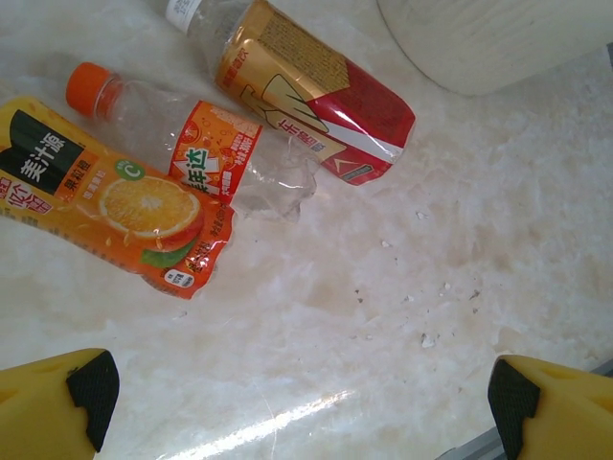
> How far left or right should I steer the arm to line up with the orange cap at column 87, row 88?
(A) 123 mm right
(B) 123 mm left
(B) 123 mm left
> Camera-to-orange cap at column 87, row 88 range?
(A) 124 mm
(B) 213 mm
(B) 213 mm
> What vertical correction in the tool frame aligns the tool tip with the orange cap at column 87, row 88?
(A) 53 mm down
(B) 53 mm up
(B) 53 mm up
